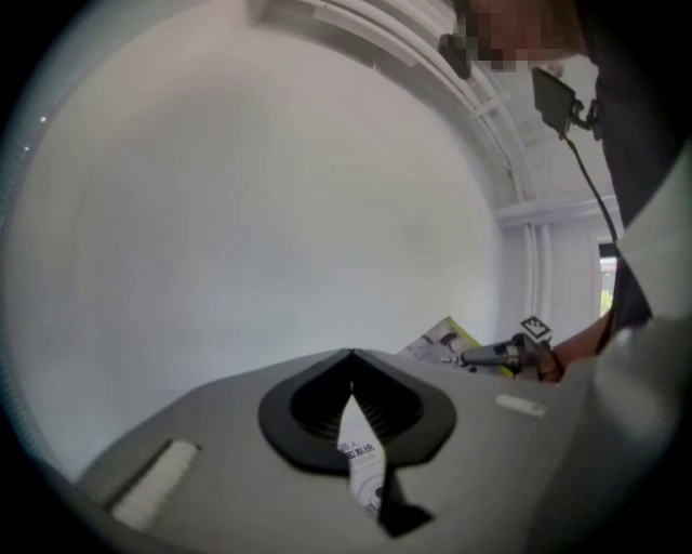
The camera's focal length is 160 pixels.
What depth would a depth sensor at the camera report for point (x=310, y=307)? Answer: 50.1cm
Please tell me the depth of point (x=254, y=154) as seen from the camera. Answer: 41.9cm
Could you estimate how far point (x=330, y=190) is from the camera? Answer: 51.6cm
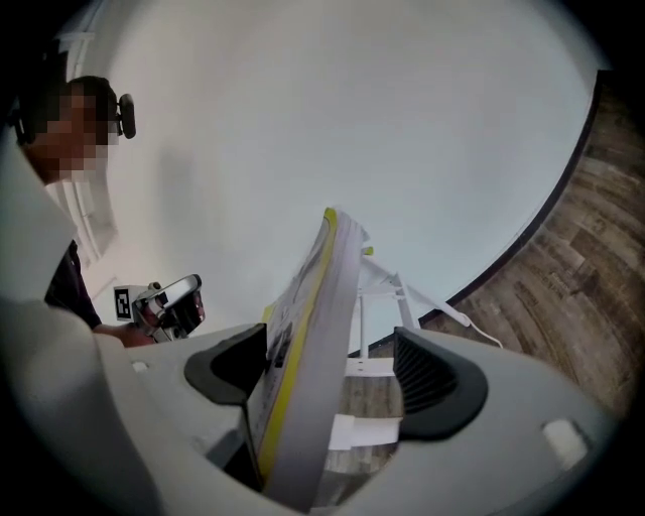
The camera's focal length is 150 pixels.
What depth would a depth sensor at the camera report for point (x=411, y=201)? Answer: 35.7cm
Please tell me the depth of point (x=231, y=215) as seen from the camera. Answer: 47.4cm
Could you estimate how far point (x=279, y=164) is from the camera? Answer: 36.0cm
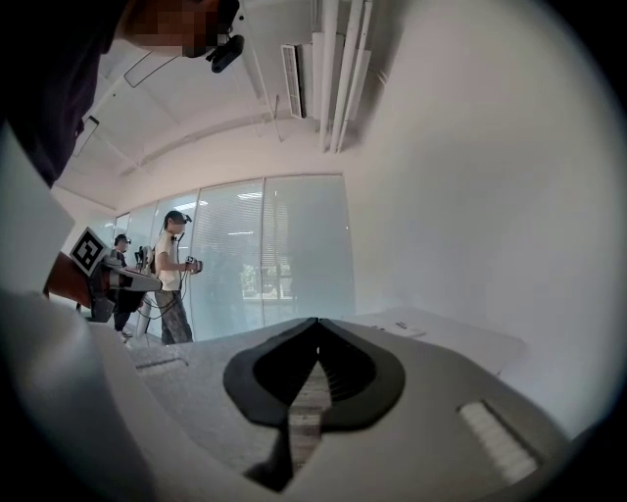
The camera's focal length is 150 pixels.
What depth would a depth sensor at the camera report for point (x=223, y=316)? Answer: 138.6cm
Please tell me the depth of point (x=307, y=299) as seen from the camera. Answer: 140.9cm
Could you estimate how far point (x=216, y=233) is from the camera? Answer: 144.6cm
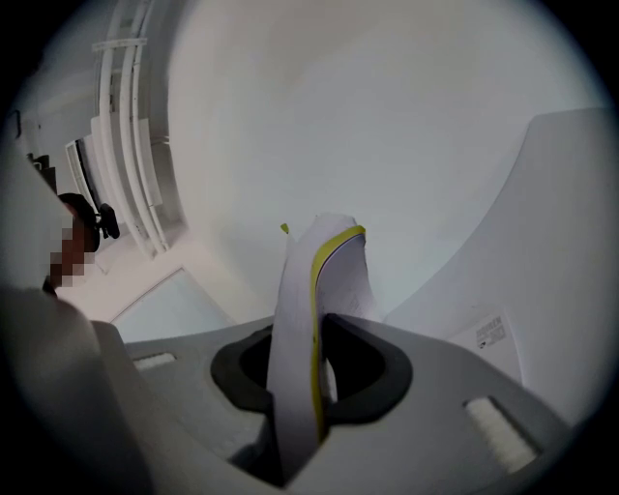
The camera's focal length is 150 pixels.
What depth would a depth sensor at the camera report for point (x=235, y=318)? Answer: 114.8cm
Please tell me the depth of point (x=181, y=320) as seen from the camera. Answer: 97.6cm
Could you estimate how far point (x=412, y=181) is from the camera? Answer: 27.3cm
